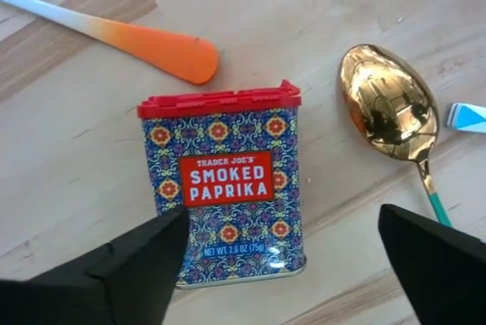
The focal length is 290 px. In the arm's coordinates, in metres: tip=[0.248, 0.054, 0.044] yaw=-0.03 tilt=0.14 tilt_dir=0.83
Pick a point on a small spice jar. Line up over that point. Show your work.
Small spice jar: pixel (222, 134)
Where the gripper would land: (280, 204)
Error right in the picture: about -0.023 m
Error up in the picture: about 0.029 m
Picture right, in the arm's axes = (cos(yaw), sin(yaw)) = (cos(-0.03), sin(-0.03)) = (1.000, -0.030)
Picture up, in the arm's axes = (-sin(yaw), cos(yaw)) = (0.030, 1.000)
Move = error right * picture right + error up * picture up = -0.023 * (1.000, -0.030) + 0.029 * (0.030, 1.000) = (-0.022, 0.030) m
Target = tip + move = (0.248, 0.054) + (-0.022, 0.030) = (0.226, 0.084) m
Length of the move = sqrt((-0.022)^2 + 0.030^2) = 0.037 m
Lined up already (within 0.02 m)? 0.037 >= 0.02, so no
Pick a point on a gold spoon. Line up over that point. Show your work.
Gold spoon: pixel (391, 102)
Where the gripper would land: (280, 204)
Error right in the picture: about 0.064 m
Error up in the picture: about 0.040 m
Picture right, in the arm's axes = (cos(yaw), sin(yaw)) = (cos(-0.03), sin(-0.03)) = (1.000, -0.030)
Picture up, in the arm's axes = (-sin(yaw), cos(yaw)) = (0.030, 1.000)
Move = error right * picture right + error up * picture up = 0.064 * (1.000, -0.030) + 0.040 * (0.030, 1.000) = (0.065, 0.038) m
Target = tip + move = (0.248, 0.054) + (0.065, 0.038) = (0.313, 0.092) m
Length of the move = sqrt(0.065^2 + 0.038^2) = 0.075 m
Lined up already (within 0.02 m)? 0.075 >= 0.02, so no
